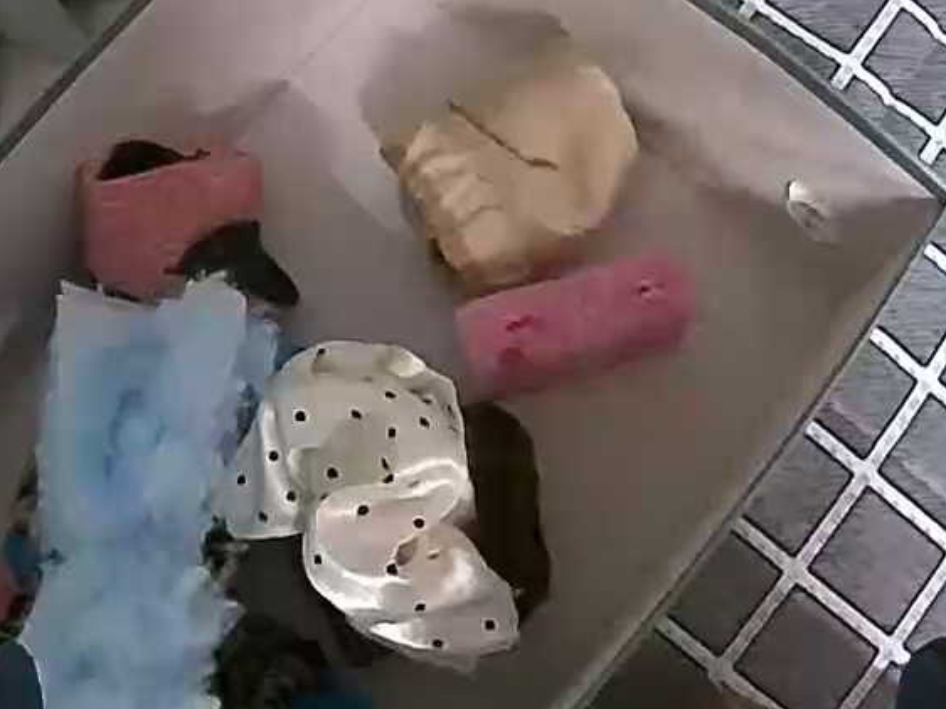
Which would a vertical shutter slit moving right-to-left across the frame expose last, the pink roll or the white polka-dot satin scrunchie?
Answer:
The white polka-dot satin scrunchie
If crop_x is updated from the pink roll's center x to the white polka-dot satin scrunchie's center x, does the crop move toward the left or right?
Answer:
Left
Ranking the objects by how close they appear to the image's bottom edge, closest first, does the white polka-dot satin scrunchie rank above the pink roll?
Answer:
Yes
